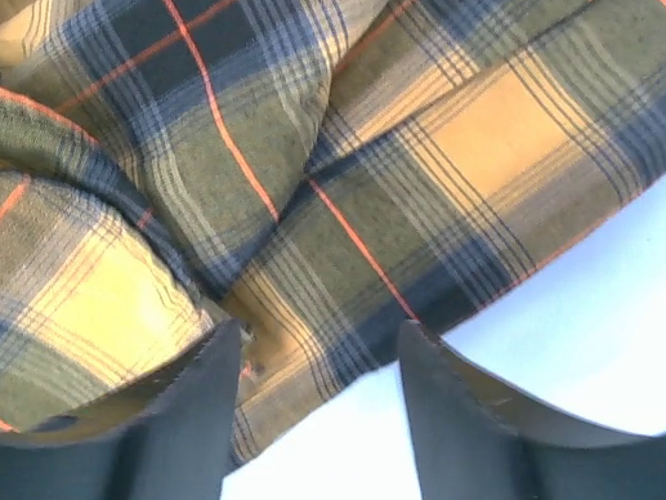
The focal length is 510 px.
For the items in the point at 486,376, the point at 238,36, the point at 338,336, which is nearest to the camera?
the point at 486,376

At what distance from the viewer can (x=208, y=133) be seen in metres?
0.178

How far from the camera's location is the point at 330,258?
0.685 feet

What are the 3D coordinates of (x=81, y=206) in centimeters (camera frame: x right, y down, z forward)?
(-8.9, -1.6, 17.5)

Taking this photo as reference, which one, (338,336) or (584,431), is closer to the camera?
(584,431)

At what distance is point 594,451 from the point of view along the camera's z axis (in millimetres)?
43

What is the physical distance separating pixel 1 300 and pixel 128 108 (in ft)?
0.278

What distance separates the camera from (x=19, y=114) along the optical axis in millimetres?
161

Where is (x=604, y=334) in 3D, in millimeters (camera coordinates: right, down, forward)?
(114, 35, 212)

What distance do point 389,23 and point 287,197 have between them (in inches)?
2.98

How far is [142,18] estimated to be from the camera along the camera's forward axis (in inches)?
6.79

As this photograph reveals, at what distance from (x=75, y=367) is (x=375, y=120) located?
6.15 inches

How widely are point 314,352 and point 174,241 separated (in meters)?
0.072

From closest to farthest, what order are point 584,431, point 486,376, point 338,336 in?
point 584,431 < point 486,376 < point 338,336

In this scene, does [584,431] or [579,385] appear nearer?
[584,431]

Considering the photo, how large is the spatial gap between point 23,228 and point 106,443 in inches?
5.57

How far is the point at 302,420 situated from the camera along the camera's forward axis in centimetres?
21.4

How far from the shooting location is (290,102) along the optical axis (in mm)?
169

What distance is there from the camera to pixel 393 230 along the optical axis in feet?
0.677

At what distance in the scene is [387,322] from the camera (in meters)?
0.204

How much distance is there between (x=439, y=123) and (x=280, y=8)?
0.076 m

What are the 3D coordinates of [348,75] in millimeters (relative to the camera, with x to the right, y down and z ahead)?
(6, -68, 198)

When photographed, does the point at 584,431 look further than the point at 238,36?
No
